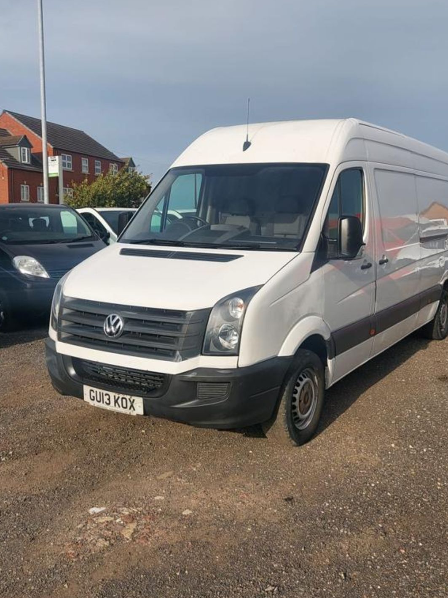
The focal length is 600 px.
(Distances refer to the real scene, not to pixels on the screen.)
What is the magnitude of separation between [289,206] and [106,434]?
7.46 ft

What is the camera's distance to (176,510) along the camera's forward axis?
12.1 ft

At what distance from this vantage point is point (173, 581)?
3027mm

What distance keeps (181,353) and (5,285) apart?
207 inches

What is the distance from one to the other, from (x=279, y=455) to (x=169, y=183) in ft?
8.51

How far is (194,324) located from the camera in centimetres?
382

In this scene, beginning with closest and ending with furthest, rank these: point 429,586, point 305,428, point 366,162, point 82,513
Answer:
point 429,586
point 82,513
point 305,428
point 366,162

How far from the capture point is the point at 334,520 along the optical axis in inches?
140

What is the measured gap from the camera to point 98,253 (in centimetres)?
501

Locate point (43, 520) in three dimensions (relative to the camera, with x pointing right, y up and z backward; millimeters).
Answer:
(-1045, -1274, -3586)

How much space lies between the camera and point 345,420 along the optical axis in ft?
16.6

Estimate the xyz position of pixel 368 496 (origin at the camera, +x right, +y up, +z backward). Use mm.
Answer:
(914, -1243, -3829)

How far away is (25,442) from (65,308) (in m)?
1.09

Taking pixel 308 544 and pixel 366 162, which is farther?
pixel 366 162

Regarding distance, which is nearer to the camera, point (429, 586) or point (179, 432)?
point (429, 586)

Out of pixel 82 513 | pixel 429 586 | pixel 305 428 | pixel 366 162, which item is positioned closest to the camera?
pixel 429 586

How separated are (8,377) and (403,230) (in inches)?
173

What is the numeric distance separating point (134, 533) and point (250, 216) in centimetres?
249

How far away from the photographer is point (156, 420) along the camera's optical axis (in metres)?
4.97

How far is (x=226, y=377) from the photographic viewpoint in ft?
12.4

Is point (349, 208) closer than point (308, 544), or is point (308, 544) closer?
point (308, 544)

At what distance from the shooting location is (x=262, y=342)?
12.7ft

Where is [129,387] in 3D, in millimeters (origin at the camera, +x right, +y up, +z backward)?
(-634, -587, -4075)
